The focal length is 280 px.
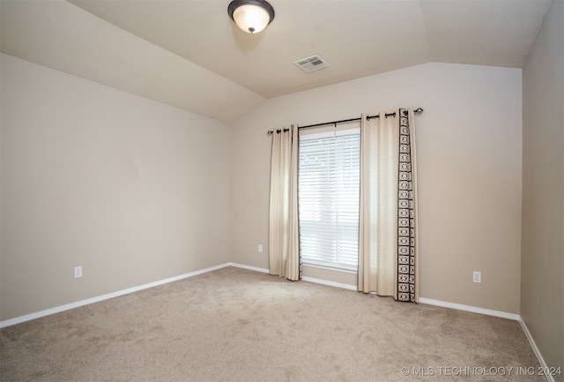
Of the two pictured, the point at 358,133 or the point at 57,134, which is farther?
the point at 358,133

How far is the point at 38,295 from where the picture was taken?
287cm

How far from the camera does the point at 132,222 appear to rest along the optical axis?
3723 millimetres

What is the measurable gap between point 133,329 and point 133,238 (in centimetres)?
141

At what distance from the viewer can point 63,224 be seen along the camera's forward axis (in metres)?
3.07

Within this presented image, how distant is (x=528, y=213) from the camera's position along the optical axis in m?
2.59

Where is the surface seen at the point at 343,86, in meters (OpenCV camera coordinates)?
(0.86, -1.47, 3.92)

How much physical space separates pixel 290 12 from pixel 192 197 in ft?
10.1

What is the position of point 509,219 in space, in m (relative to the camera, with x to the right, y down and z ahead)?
(2.36, 0.29, 2.89)

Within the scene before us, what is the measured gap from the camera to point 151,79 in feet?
11.6

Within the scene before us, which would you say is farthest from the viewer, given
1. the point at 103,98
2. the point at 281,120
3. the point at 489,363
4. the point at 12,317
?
the point at 281,120

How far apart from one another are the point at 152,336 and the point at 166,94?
303 centimetres

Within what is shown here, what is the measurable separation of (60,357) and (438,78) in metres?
4.54

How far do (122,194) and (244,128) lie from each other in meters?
2.27

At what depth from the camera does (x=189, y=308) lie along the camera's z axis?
3129 millimetres

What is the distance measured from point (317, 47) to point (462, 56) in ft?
4.98

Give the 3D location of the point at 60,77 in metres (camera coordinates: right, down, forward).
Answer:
(-2.43, -1.24, 3.05)

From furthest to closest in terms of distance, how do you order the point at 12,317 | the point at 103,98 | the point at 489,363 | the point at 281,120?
the point at 281,120 > the point at 103,98 > the point at 12,317 > the point at 489,363

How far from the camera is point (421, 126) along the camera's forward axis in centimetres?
336

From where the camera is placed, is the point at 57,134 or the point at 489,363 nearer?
the point at 489,363

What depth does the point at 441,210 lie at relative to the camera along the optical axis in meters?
3.23

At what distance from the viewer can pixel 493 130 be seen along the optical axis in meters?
2.97
